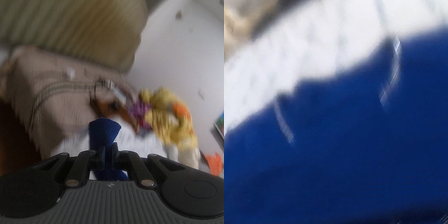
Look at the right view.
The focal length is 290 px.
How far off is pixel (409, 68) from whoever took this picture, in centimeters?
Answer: 26 centimeters.
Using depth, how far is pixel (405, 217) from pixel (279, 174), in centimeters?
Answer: 13 centimeters.
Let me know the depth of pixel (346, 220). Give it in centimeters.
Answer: 18 centimeters.
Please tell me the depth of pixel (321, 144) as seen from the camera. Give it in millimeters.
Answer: 252 millimeters.
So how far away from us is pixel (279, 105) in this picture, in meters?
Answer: 0.36 meters.
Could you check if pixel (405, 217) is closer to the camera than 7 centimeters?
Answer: No.
